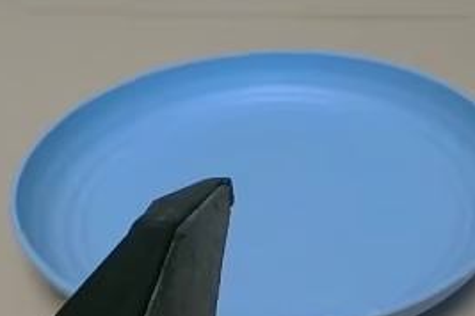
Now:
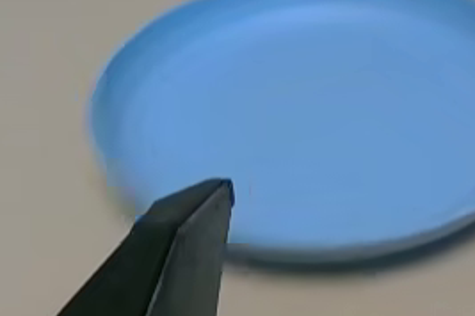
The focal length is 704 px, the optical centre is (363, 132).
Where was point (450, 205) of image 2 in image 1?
[378, 303]
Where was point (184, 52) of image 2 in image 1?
[148, 116]
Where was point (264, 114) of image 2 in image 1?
hidden
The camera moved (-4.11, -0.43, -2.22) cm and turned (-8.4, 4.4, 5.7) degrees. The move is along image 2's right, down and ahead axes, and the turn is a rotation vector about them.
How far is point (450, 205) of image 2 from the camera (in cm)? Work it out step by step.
Match in image 1: (378, 303)
Lens distortion: small
With the camera's turn undone = (378, 303) rotated by (8.4, -4.4, -5.7) degrees = (336, 197)
Shift in x = 336 − 450 = -114 px
Pixels from centre = 336 − 363 = -27 px
Depth = (focal length × move right − pixels from centre × move ahead) ÷ shift = (704 × (-4.11) − (-27) × (-2.22)) ÷ (-114) = (-2893.44 − 59.94) ÷ (-114) = -2953.38 ÷ (-114) = 25.9 cm
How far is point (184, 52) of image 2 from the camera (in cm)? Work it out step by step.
Match in image 1: (148, 116)
Lens distortion: small
With the camera's turn undone = (148, 116) rotated by (8.4, -4.4, -5.7) degrees = (79, 35)
Shift in x = 79 − 184 = -105 px
Pixels from centre = 79 − 363 = -284 px
Depth = (focal length × move right − pixels from centre × move ahead) ÷ shift = (704 × (-4.11) − (-284) × (-2.22)) ÷ (-105) = (-2893.44 − 630.48) ÷ (-105) = -3523.92 ÷ (-105) = 33.6 cm
